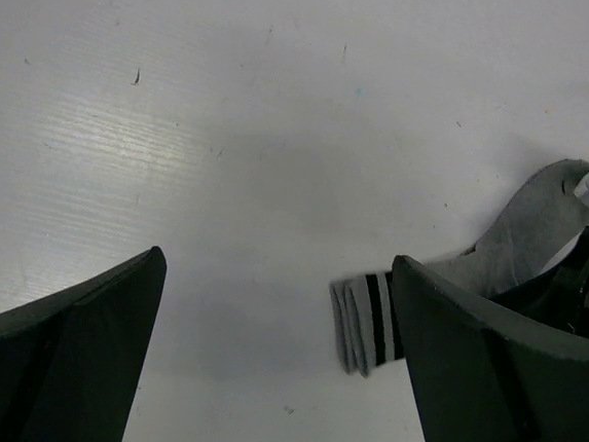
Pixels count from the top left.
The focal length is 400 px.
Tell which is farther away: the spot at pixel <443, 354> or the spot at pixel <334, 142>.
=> Looking at the spot at pixel <443, 354> and the spot at pixel <334, 142>, the one further back is the spot at pixel <334, 142>.
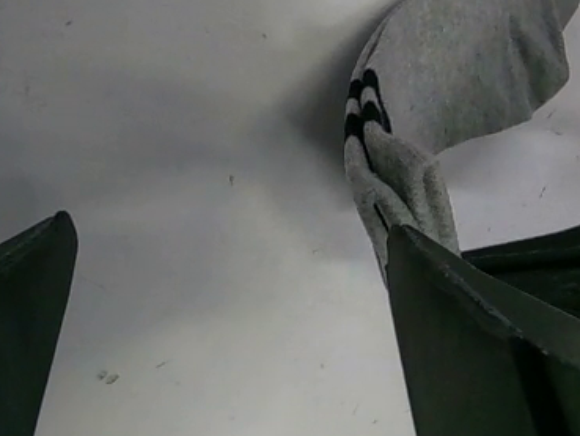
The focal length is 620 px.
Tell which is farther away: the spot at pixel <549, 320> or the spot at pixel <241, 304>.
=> Looking at the spot at pixel <549, 320> and the spot at pixel <241, 304>, the one further back is the spot at pixel <241, 304>.
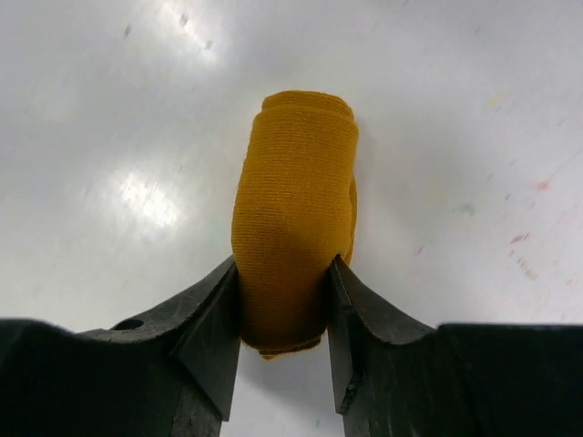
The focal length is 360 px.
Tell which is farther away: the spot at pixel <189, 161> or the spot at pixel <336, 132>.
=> Looking at the spot at pixel <189, 161> and the spot at pixel <336, 132>, the one further back is the spot at pixel <189, 161>.
